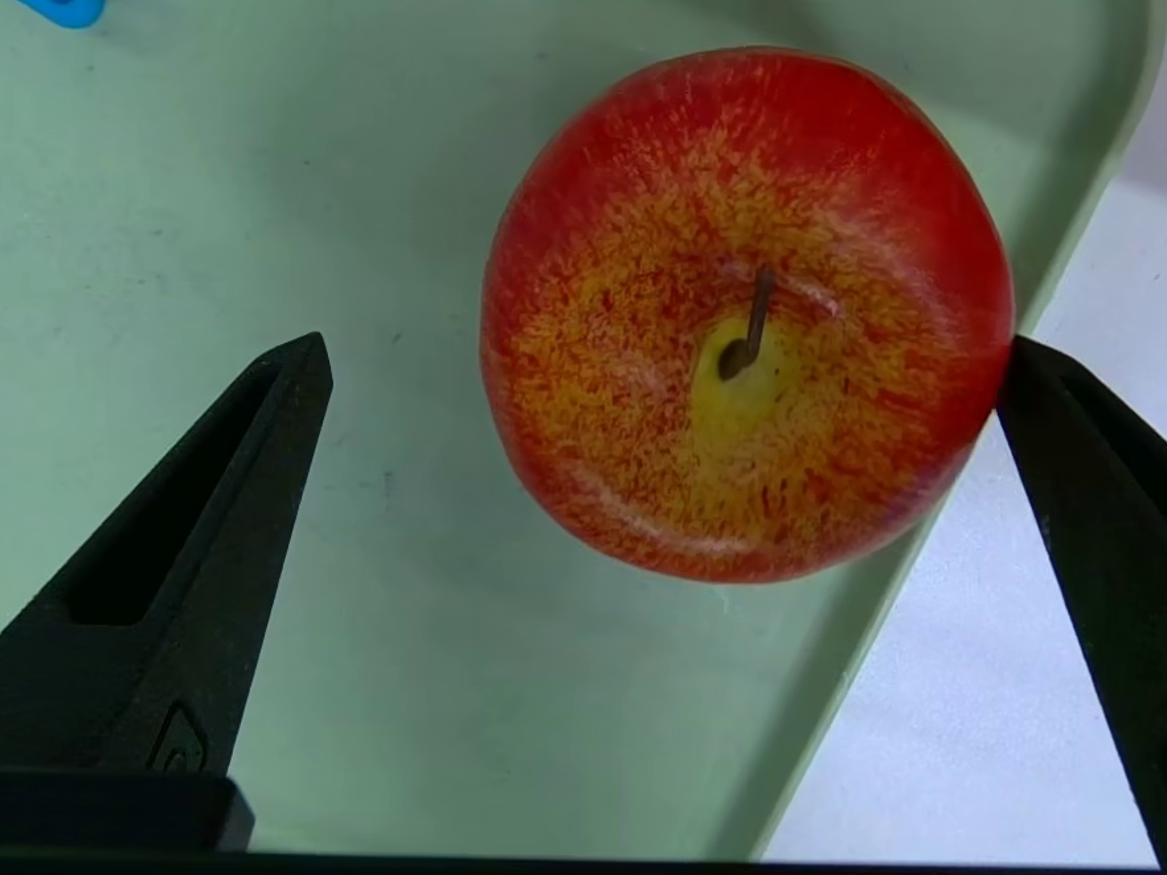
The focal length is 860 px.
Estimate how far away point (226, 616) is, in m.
0.09
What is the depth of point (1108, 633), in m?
0.09
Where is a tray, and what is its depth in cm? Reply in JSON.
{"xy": [195, 182], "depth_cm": 17.0}
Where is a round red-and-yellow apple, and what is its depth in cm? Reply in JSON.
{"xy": [753, 171], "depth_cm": 9.8}
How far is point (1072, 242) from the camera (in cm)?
16.3
